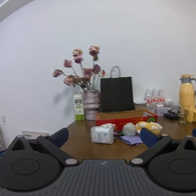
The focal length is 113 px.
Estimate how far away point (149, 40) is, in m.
0.918
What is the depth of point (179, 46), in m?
0.896
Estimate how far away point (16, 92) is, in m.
1.036
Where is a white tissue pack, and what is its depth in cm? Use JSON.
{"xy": [102, 134], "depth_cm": 41.6}
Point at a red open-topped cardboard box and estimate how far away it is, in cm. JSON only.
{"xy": [126, 120], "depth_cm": 54.9}
